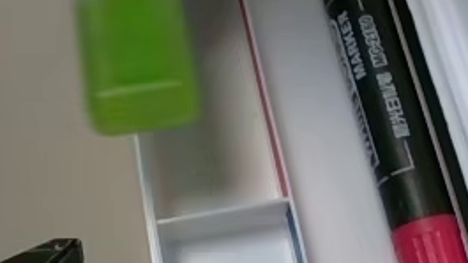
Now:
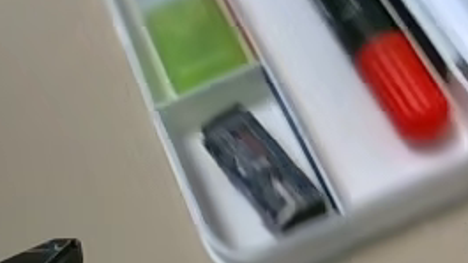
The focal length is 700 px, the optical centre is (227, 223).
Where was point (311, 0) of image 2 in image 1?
[358, 123]
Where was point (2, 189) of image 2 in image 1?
out of view
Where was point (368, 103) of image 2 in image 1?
out of view
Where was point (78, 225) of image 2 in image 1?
out of view
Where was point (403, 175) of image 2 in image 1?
out of view
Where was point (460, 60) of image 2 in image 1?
out of view
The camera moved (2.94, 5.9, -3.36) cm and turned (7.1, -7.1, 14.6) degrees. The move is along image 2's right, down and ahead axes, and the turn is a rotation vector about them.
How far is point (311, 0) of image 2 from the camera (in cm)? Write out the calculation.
Match in image 1: (358, 123)
Lens distortion: small
Without the rotation = (358, 123) rotated by (-7.1, 7.1, -14.6) degrees = (428, 167)
Parallax in y = 167 - 0 = 167 px
Pixels from centre = 167 - 223 = -56 px
Depth = (focal length * move down - pixels from centre * move ahead) / parallax = (700 * 5.9 - (-56) * (-3.36)) / 167 = (4130 - 188.16) / 167 = 3941.84 / 167 = 23.6 cm
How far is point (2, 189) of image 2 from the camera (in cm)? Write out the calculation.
Match in image 1: out of view, so can't triangulate
Depth by eye ≈ 23.1 cm
